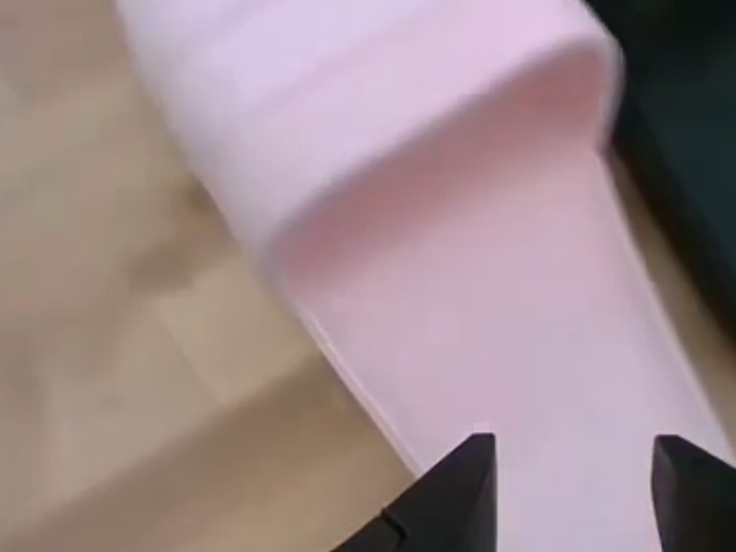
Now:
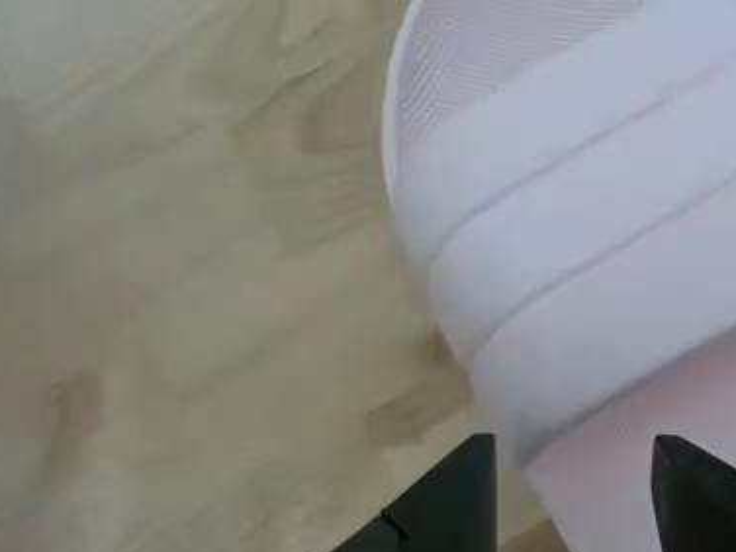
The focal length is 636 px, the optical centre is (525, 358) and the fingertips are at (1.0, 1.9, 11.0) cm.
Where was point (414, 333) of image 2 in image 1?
[168, 184]
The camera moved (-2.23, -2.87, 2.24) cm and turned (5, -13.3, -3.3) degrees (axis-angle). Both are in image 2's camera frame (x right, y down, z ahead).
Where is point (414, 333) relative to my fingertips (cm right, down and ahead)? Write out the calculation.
In image 1: (168, 184)
Lens distortion: small
Corrected for the turn = (168, 184) rotated by (-5, 13.3, 3.3) degrees = (355, 241)
Shift in y = 241 - 333 = -92 px
Pixels from centre = 241 - 358 = -117 px
Depth = (focal length * move down - pixels from centre * move ahead) / shift = (636 * (-2.87) - (-117) * 2.24) / (-92) = (-1825.32 - (-262.08)) / (-92) = -1563.24 / (-92) = 17.0 cm
Right of the camera = (x - centre x) * depth / focal length = (414 - 525) * 17.0 / 636 = -3.0 cm
Down from the camera = (y - centre y) * depth / focal length = (333 - 358) * 17.0 / 636 = -0.7 cm
Offset = (right, down, depth) - fingertips = (-3.0, -0.7, 17.0) - (1.0, 1.9, 11.0) = (-4.0, -2.6, 6.0) cm
Between the fingers? no
